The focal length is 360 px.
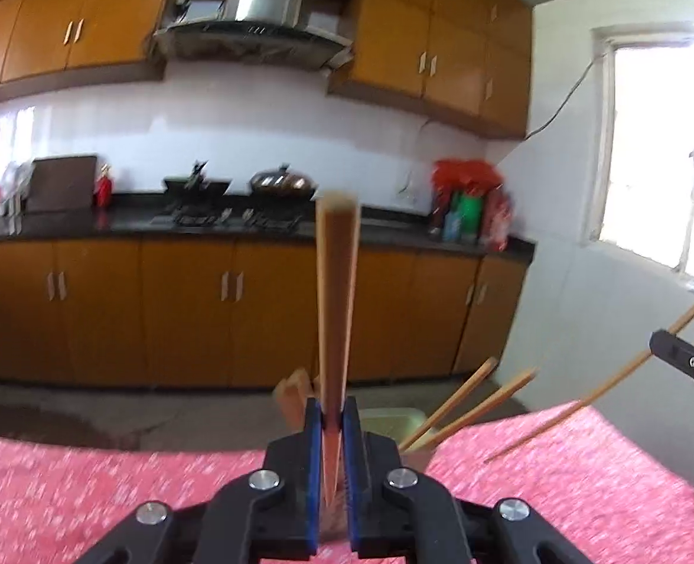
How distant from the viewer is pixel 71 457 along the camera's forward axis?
1.119 ft

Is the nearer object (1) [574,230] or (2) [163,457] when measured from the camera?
(2) [163,457]

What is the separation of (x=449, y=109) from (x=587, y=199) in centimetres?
86.5

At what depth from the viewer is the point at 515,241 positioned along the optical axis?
1979mm

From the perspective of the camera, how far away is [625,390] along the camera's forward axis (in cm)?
126.0

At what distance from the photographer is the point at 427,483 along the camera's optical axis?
0.072 m

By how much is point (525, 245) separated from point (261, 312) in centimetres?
149.0

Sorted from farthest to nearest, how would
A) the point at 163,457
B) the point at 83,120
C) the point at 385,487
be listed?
the point at 83,120
the point at 163,457
the point at 385,487

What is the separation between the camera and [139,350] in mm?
1353

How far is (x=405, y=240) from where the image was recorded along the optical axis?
1697mm

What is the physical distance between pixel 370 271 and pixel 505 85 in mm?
1406

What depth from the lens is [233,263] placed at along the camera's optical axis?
139.3cm

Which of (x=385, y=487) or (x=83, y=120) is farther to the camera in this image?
(x=83, y=120)

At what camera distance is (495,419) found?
169.0 centimetres

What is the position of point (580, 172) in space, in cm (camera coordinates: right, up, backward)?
(122.3, 60.7, -156.0)

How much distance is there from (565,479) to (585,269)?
142.5 centimetres

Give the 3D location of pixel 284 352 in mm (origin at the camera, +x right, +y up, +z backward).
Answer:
(-277, -314, -1584)

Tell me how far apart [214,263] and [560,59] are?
218.9 cm

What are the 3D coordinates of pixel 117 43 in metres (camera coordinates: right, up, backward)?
(-0.976, 1.096, -1.104)

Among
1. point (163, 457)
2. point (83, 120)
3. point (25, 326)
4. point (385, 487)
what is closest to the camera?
point (385, 487)

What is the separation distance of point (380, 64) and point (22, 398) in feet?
7.701

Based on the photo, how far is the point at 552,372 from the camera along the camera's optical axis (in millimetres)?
1683

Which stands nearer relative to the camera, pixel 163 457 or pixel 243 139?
pixel 163 457
